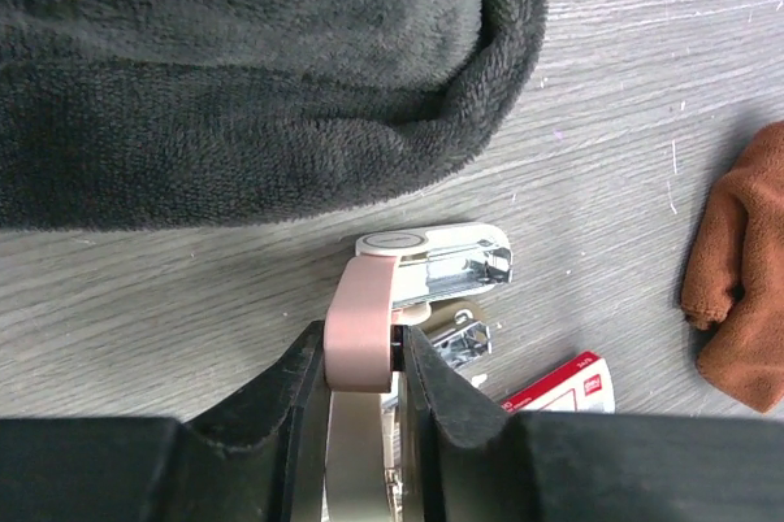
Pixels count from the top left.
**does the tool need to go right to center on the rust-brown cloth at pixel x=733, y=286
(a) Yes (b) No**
(a)

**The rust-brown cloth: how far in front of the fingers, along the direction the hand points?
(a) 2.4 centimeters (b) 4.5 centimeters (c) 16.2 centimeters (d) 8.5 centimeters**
(d)

